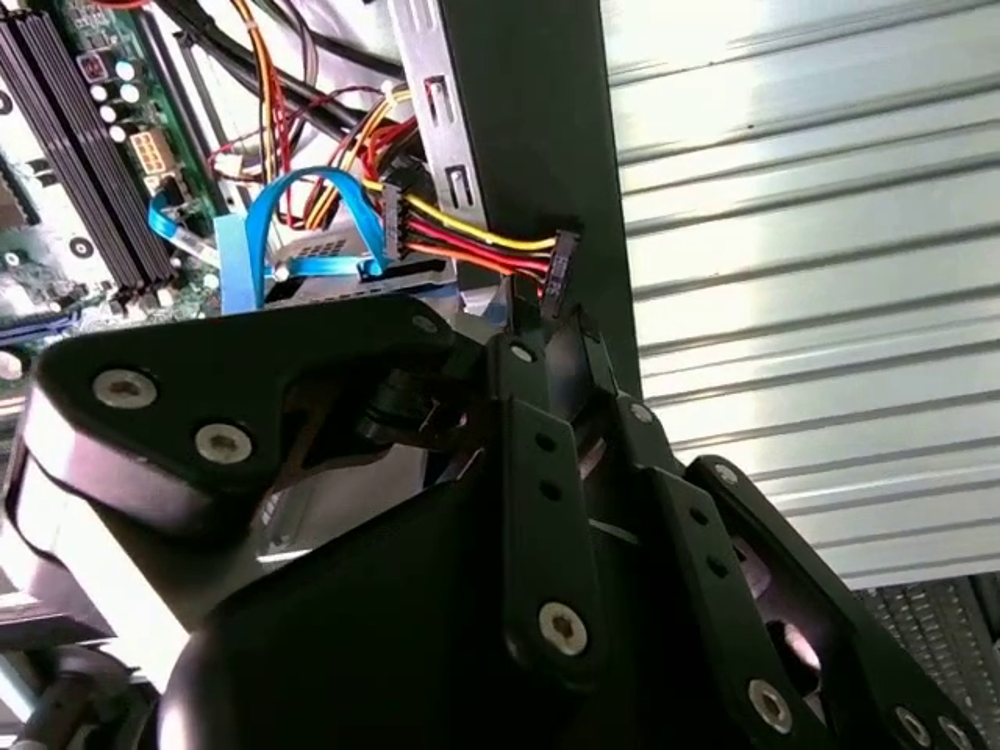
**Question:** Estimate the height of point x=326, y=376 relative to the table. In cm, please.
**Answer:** 26.5

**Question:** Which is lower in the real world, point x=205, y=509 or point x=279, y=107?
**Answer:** point x=279, y=107

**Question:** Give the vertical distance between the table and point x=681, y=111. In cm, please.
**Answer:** 0.0

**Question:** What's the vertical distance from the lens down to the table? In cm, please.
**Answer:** 34.5

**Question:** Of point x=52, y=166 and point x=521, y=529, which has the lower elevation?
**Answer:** point x=52, y=166

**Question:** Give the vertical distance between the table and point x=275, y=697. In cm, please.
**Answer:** 31.4

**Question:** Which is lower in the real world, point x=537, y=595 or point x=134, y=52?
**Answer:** point x=134, y=52

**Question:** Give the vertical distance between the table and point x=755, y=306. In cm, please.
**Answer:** 0.0

